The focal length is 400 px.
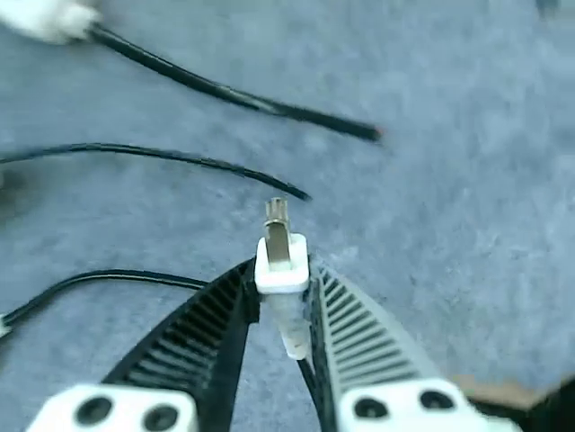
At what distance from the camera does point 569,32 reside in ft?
0.478

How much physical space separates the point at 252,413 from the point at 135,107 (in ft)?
0.491

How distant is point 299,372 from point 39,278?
5.01 inches

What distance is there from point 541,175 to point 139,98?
0.531ft

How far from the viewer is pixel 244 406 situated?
196mm

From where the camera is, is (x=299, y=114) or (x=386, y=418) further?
(x=299, y=114)

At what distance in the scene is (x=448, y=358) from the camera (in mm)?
181

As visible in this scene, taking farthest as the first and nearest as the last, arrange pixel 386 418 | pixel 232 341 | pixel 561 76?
pixel 561 76 → pixel 232 341 → pixel 386 418

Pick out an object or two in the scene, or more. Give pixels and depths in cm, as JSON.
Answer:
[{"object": "white two-prong plug", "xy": [280, 256], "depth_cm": 11.5}]

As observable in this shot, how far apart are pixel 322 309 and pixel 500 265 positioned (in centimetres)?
10.1

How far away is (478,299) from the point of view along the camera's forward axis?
173 millimetres

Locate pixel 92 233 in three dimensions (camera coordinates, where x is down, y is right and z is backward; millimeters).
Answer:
(7, -86, -180)

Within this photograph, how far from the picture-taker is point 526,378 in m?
0.180

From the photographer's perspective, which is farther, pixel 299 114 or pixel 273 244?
pixel 299 114

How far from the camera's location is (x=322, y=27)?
0.154 m

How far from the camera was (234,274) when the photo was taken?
0.118 m

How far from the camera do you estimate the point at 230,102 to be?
0.534 ft

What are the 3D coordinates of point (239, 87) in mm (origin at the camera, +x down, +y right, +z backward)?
(-51, -19, -161)
